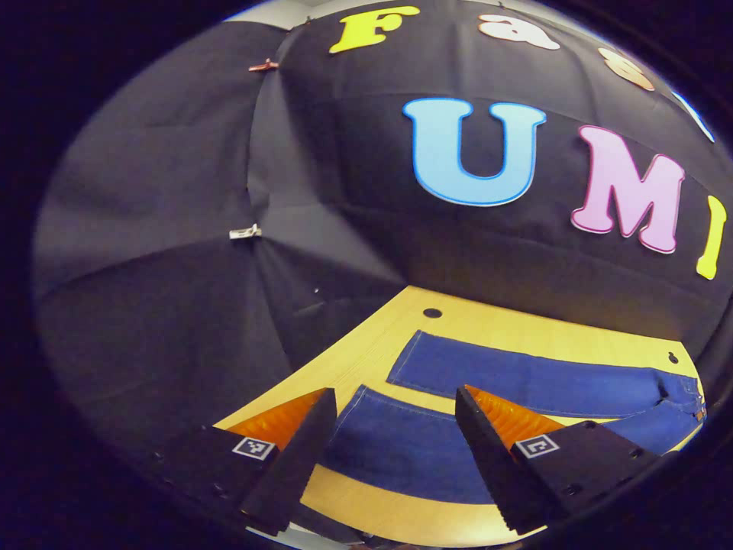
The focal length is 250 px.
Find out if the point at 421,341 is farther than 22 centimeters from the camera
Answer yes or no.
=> yes
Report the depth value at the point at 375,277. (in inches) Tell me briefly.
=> The point at 375,277 sits 32 inches from the camera.
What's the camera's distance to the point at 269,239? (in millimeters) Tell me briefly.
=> The depth of the point at 269,239 is 718 millimeters.
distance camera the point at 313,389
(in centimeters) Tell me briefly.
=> In camera coordinates, the point at 313,389 has a depth of 40 centimeters.
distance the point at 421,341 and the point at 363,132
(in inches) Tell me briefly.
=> The estimated distance from the point at 363,132 to the point at 421,341 is 25 inches.
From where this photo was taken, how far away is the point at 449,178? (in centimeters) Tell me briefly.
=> The point at 449,178 is at a depth of 51 centimeters.
